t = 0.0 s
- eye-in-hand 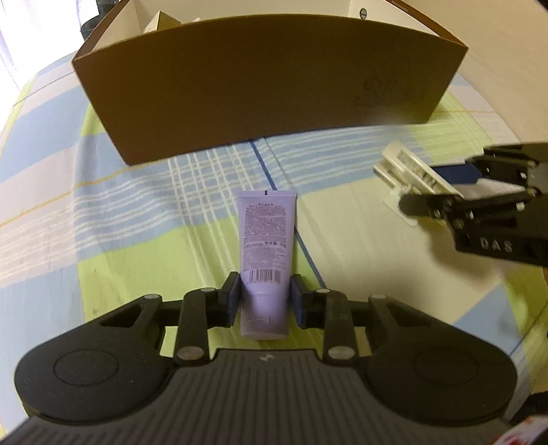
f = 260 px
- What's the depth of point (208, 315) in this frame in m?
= 0.103
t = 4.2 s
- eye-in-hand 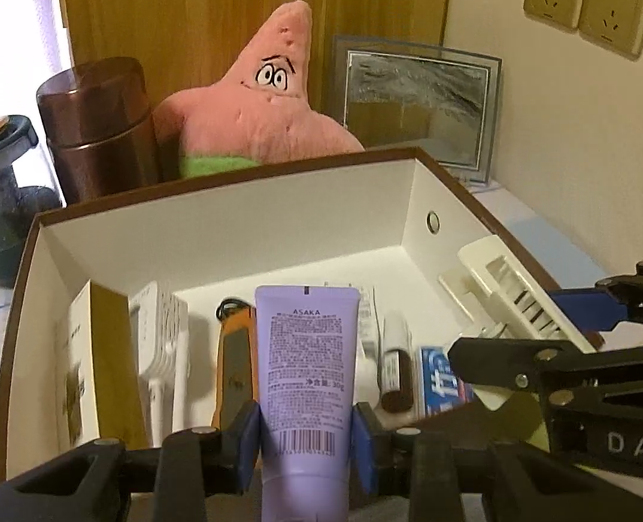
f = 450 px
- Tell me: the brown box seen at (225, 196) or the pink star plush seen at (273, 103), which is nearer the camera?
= brown box
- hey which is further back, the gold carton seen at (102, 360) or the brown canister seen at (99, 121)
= brown canister
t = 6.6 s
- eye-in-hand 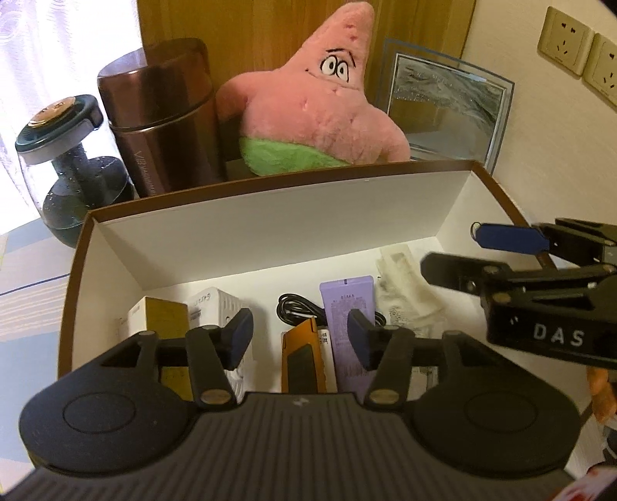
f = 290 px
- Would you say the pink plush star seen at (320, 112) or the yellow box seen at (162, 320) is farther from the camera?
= pink plush star
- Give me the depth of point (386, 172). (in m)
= 0.219
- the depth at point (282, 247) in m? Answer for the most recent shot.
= 0.262
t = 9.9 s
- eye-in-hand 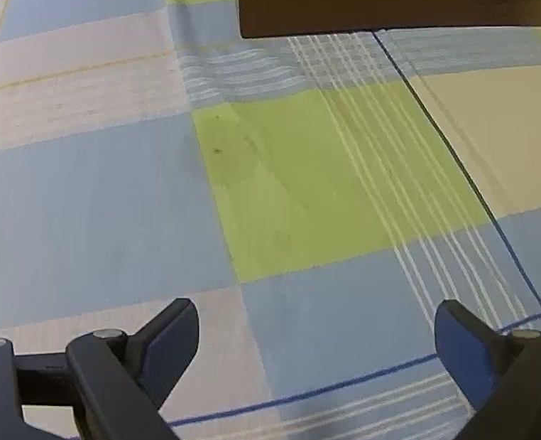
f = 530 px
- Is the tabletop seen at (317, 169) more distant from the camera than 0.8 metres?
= No.
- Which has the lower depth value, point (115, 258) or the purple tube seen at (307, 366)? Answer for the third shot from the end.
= purple tube seen at (307, 366)
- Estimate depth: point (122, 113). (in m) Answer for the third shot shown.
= 0.193
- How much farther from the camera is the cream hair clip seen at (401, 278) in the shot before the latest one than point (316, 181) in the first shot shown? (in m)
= 0.039
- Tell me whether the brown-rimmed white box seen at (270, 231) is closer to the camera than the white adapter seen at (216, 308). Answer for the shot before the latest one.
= No.
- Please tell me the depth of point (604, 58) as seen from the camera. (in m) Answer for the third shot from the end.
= 0.388
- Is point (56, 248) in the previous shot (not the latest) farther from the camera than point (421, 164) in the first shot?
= Yes.
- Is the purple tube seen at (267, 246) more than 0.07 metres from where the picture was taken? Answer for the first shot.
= Yes.
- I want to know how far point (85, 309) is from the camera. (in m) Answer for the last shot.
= 0.302
